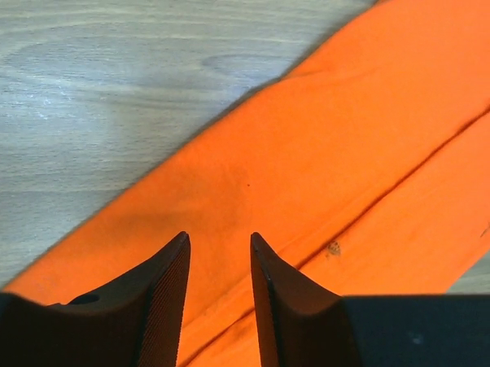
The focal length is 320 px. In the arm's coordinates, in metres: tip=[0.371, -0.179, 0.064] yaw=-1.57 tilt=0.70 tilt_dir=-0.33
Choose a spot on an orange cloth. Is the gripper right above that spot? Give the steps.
Orange cloth: pixel (358, 155)
Spot straight below the gripper: (202, 216)
Offset right in the image ≈ 0.104 m
Offset up in the image ≈ 0.034 m
Image right, in the arm's axes = (cos(yaw), sin(yaw)) = (cos(-1.57), sin(-1.57)) = (0.001, -1.000)
Image up, in the arm's axes = (-sin(yaw), cos(yaw)) = (1.000, 0.001)
Move = offset right × image right + offset up × image up = 0.104 × (0.001, -1.000) + 0.034 × (1.000, 0.001) = (0.034, -0.104) m
Target = tip + move = (0.371, -0.179) + (0.034, -0.104) = (0.405, -0.283) m
Length of the move = √(0.034² + (-0.104)²) = 0.109 m
Lined up (within 0.02 m)? 0.109 ≥ 0.02, so no
